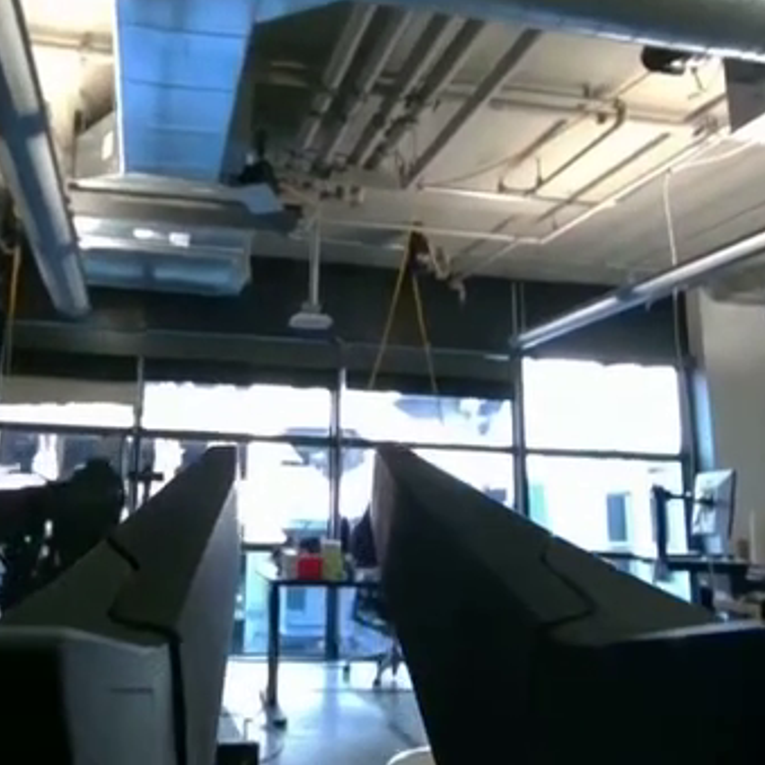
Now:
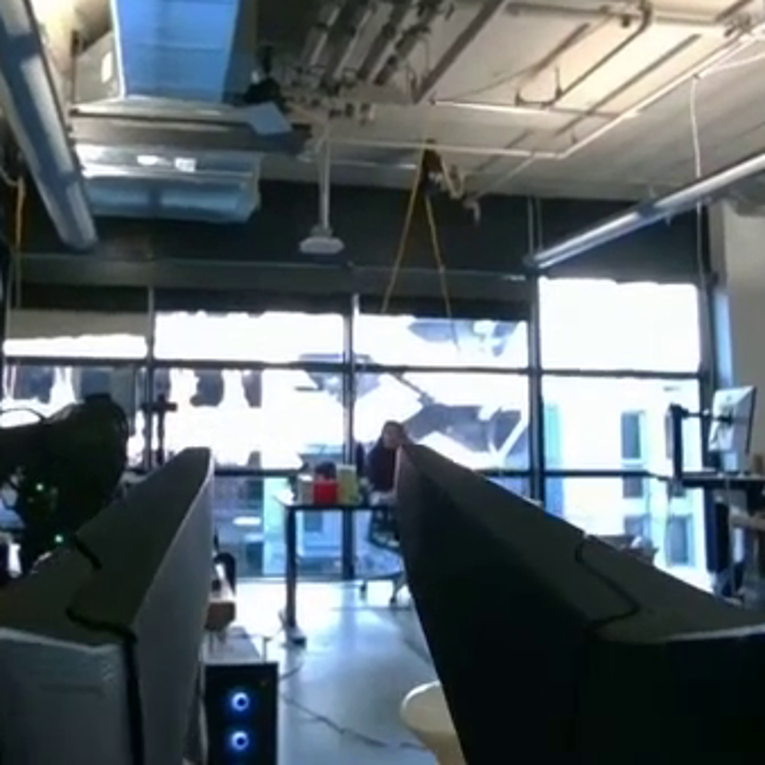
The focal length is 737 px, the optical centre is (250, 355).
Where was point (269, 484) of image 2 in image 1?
[253, 558]
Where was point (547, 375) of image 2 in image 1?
[532, 454]
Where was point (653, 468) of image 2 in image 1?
[638, 550]
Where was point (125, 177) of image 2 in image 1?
[120, 249]
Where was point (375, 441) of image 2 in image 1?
[360, 517]
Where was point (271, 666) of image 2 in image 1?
[252, 748]
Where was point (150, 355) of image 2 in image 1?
[136, 424]
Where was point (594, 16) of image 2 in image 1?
[571, 113]
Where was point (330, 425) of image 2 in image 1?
[316, 500]
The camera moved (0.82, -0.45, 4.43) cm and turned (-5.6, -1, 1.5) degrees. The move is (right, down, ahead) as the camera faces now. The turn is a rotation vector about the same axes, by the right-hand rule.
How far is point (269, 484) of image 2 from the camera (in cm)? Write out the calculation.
In image 1: (253, 558)
Lens distortion: small
Corrected for the turn = (253, 558) rotated by (5.6, 1, -1.5) degrees = (270, 482)
Shift in y = 482 - 484 = -2 px, too small to triangulate
Estimated depth: about 446.6 cm
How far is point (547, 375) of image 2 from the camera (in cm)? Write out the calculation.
In image 1: (532, 454)
Lens distortion: small
Corrected for the turn = (532, 454) rotated by (5.6, 1, -1.5) degrees = (546, 374)
Shift in x = 546 - 547 = -1 px, too small to triangulate
Estimated depth: about 456.2 cm
